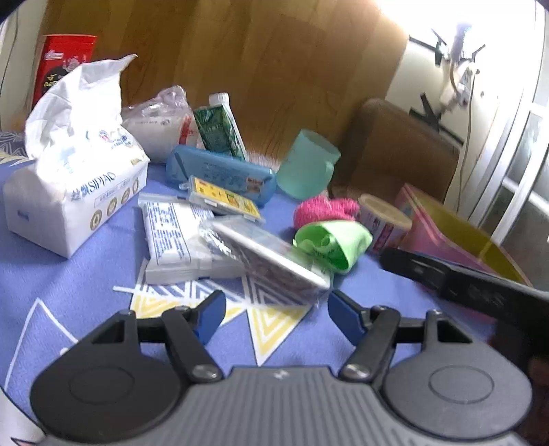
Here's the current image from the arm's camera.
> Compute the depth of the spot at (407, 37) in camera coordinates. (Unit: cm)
approximately 37.5 centimetres
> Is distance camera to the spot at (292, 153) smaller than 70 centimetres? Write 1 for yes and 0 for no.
1
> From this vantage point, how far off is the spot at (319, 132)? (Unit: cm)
approximately 48.3 centimetres
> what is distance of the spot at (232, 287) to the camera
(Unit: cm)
approximately 19.3 centimetres
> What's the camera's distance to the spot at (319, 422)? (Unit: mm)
approximately 42 millimetres
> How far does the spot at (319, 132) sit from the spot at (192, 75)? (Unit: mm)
approximately 271 millimetres
